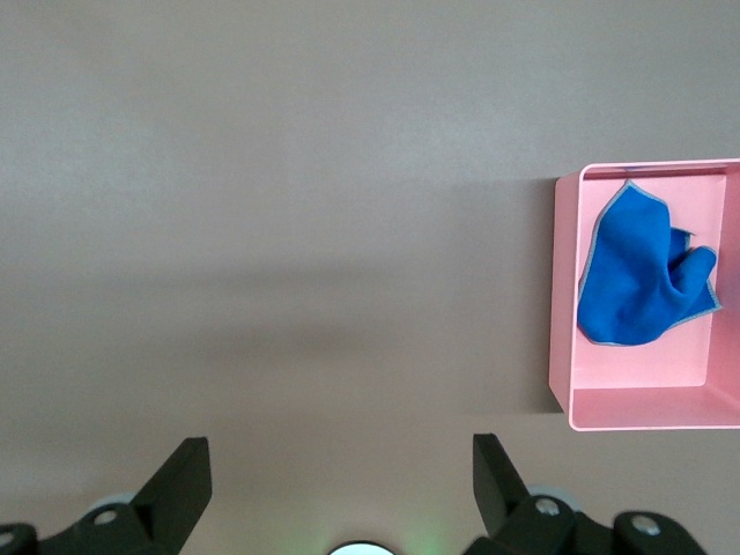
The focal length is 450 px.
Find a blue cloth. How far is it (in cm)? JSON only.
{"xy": [645, 283], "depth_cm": 56.7}
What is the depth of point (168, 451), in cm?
69.0
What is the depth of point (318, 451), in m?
0.68
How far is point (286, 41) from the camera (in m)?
0.57
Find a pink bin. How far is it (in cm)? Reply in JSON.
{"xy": [676, 380], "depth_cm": 63.5}
